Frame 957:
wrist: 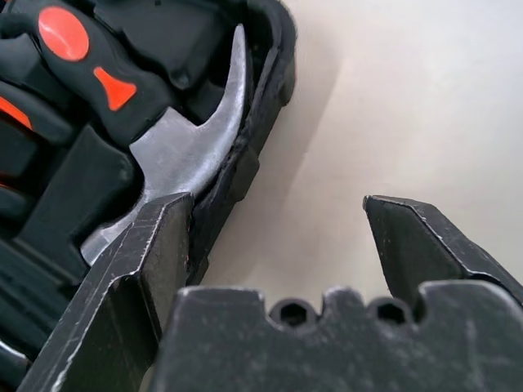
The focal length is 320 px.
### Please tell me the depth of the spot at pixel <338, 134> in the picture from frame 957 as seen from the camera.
roughly 13.0 cm

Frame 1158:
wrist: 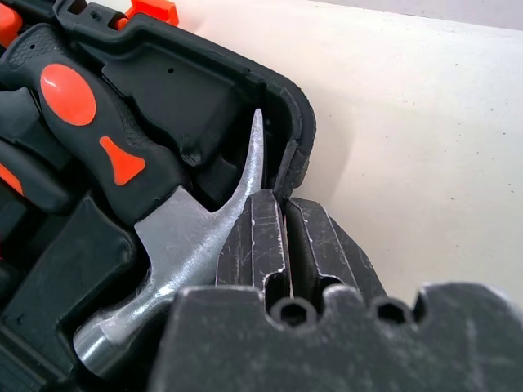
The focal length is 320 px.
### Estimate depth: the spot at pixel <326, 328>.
roughly 4.8 cm

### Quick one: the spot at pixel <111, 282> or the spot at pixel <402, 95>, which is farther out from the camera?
the spot at pixel <402, 95>

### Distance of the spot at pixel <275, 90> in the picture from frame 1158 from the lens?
roughly 11.7 cm

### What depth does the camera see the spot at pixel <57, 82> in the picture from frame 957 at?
roughly 13.7 cm

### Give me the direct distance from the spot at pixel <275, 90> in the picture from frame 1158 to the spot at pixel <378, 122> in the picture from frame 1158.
roughly 5.4 cm

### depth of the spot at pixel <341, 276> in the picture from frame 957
roughly 11.5 cm

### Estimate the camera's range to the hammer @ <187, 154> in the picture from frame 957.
roughly 11.8 cm

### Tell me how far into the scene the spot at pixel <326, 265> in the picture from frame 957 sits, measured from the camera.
roughly 11.7 cm

